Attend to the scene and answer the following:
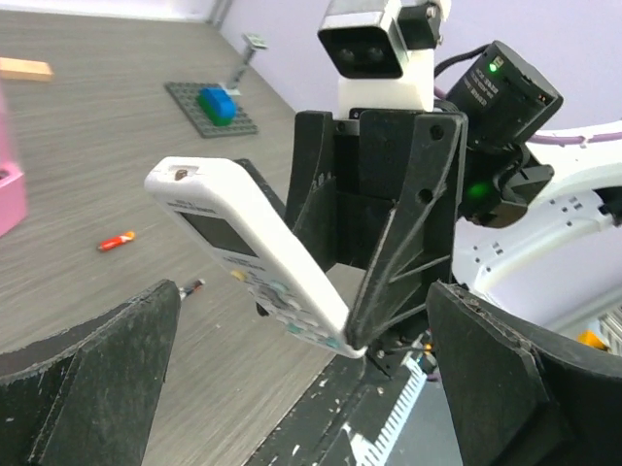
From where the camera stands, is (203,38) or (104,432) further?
(203,38)

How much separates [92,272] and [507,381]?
0.46 metres

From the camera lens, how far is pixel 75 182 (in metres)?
0.51

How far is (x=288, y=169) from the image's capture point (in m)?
0.78

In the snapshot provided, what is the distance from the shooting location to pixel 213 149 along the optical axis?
695 millimetres

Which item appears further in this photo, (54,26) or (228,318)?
(54,26)

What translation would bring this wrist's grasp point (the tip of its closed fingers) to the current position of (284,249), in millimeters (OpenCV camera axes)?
(-9, -13, 1)

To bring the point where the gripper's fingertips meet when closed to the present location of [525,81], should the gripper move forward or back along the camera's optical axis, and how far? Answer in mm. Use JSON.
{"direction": "forward", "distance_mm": 103}

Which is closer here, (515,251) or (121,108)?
(515,251)

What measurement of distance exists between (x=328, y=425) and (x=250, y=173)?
0.40 meters

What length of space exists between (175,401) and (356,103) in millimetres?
341

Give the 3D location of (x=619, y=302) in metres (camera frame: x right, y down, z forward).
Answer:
(0.569, 0.128, 0.758)

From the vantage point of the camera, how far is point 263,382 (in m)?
0.49

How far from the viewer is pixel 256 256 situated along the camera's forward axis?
0.15 metres

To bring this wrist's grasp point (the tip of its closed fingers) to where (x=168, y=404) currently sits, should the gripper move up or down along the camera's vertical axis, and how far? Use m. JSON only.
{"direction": "down", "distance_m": 0.152}

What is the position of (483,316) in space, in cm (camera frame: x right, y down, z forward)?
(4.3, 2.1, 10.4)

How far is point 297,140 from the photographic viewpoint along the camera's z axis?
25.3 cm

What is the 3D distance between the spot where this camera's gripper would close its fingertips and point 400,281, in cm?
7.7

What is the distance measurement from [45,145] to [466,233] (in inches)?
21.92

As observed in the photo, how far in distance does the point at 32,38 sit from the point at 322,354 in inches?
24.55

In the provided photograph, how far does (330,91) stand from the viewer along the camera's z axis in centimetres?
90.9

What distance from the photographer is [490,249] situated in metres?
0.56

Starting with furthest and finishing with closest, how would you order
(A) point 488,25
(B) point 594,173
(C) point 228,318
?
(A) point 488,25 → (C) point 228,318 → (B) point 594,173

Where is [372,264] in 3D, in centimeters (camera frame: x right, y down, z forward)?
(3.0, 1.5, 20.1)

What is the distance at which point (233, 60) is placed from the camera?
0.92 m

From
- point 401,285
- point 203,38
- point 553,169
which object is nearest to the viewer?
point 401,285

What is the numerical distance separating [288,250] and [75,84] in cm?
61.1
